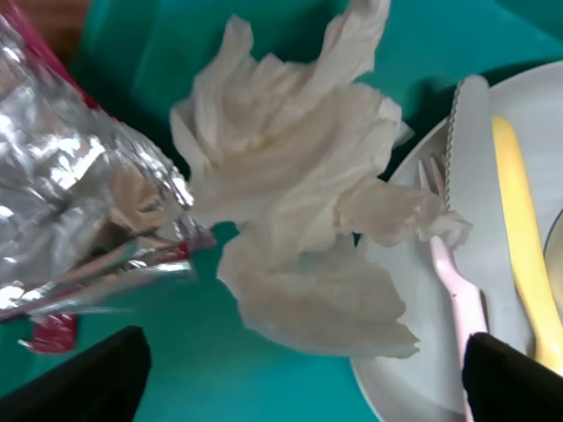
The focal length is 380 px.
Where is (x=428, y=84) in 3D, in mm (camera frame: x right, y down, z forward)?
(58, -50, 146)

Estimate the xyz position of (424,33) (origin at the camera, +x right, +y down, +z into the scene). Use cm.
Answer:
(5.5, -6.8, 14.2)

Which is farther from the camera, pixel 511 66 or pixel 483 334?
pixel 511 66

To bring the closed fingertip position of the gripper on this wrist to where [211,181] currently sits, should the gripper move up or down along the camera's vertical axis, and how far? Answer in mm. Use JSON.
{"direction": "up", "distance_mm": 43}

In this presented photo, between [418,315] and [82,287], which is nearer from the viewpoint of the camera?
[82,287]

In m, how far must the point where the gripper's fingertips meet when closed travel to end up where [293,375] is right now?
0.094

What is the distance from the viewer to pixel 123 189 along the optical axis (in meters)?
0.130

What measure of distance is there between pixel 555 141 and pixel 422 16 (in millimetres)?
75

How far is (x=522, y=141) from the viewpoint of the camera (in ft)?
0.481

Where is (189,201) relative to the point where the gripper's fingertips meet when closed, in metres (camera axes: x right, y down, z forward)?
(-0.037, -0.037, 0.040)

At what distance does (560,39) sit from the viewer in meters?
0.141

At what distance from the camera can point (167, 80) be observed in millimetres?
147

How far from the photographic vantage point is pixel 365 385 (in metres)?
0.160

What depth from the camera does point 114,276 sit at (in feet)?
0.456

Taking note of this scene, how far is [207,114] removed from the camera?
0.396 feet

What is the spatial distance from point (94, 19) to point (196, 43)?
0.033 metres

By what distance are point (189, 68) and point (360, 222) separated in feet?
0.286

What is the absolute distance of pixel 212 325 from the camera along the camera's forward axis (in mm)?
171

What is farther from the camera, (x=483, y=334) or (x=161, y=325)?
(x=161, y=325)

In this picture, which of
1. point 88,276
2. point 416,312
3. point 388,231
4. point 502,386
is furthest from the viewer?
point 416,312

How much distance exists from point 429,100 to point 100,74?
0.123 meters

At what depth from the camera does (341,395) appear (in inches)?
7.12

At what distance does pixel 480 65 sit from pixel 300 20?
0.072 metres

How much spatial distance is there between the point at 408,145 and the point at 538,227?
69mm

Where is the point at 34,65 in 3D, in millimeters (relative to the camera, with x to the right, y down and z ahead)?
(-74, -44, 119)

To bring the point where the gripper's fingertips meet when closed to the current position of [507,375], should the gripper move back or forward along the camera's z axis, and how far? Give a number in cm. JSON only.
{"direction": "back", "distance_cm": 2.2}

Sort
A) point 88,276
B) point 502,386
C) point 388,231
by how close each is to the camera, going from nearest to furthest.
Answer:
point 502,386
point 388,231
point 88,276
